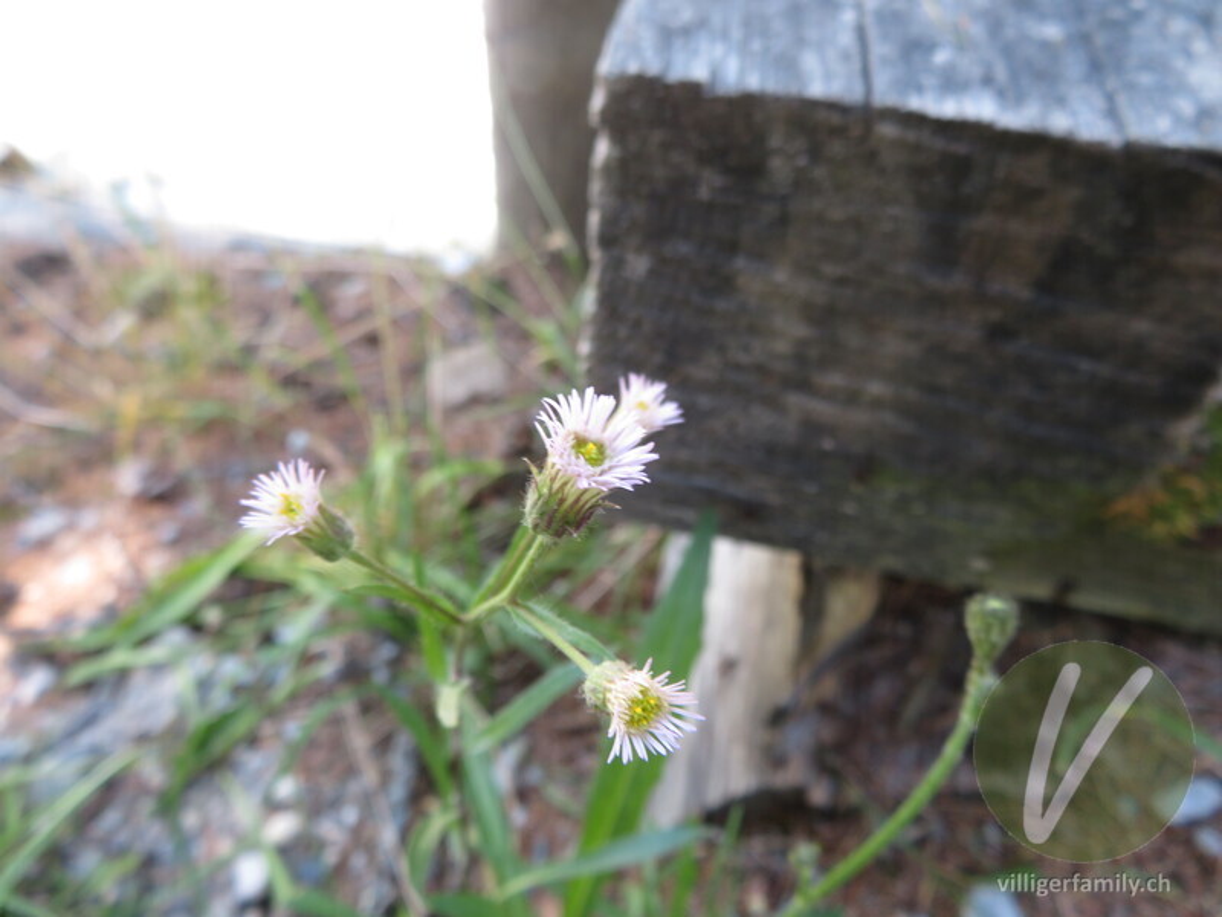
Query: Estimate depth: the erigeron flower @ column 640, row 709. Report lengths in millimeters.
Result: 171 mm
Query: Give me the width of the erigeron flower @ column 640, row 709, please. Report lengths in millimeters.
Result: 15 mm
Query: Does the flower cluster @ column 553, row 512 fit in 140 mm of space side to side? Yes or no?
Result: Yes
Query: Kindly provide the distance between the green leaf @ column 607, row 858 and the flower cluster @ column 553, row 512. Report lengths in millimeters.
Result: 96 mm
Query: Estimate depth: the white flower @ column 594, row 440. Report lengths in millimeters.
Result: 170 mm
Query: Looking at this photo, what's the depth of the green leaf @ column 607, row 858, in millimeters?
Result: 241 mm
